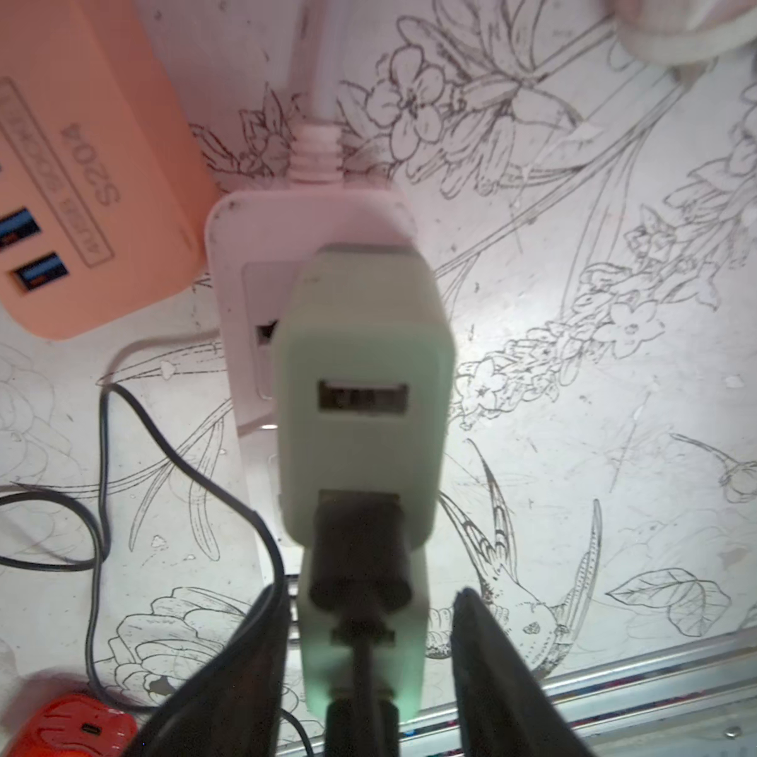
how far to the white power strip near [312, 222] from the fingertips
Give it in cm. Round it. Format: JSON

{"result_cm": 8}

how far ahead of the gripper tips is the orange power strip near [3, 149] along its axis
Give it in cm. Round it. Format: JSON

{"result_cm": 3}

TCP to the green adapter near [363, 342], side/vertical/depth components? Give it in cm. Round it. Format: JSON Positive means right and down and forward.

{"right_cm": 0, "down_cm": -7, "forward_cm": -1}

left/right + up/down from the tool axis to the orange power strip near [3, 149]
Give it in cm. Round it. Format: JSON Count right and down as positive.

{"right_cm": -7, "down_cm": -9}

